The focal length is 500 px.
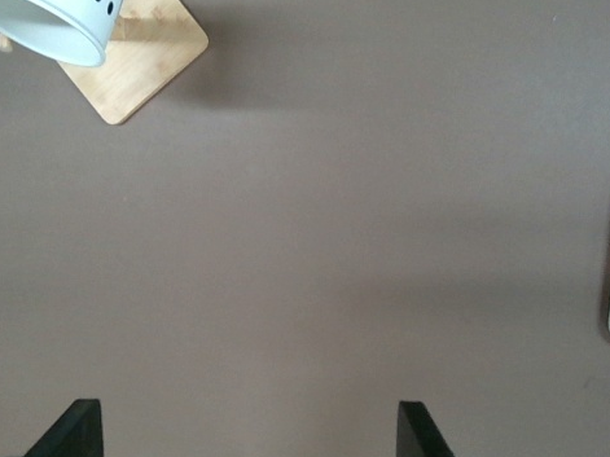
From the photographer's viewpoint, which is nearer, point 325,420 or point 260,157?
point 260,157

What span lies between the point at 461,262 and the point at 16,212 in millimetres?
567

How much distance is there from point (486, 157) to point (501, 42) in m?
0.130

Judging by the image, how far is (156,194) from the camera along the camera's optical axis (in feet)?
2.034

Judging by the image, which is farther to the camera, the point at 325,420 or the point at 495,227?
the point at 325,420

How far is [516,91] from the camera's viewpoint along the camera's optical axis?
0.590 meters

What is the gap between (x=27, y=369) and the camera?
0.660 meters

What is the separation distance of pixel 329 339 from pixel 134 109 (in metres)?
0.374

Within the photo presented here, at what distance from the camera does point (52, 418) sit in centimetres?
67.0

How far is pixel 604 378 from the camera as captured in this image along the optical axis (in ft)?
2.090

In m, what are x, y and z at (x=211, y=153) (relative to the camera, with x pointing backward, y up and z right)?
(-0.611, 0.091, -0.115)

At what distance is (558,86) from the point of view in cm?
58.8

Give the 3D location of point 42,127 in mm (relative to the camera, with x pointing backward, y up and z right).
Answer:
(-612, 126, -329)

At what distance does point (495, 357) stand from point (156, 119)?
1.691ft

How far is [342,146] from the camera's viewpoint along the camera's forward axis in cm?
60.5

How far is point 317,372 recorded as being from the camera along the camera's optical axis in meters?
0.647

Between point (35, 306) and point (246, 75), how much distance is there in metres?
0.409

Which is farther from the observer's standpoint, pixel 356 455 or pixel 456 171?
pixel 356 455

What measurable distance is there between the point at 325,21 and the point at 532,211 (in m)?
0.332

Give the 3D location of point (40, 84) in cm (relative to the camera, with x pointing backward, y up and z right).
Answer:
(-60.5, 17.8, -32.7)

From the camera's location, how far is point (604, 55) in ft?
1.907
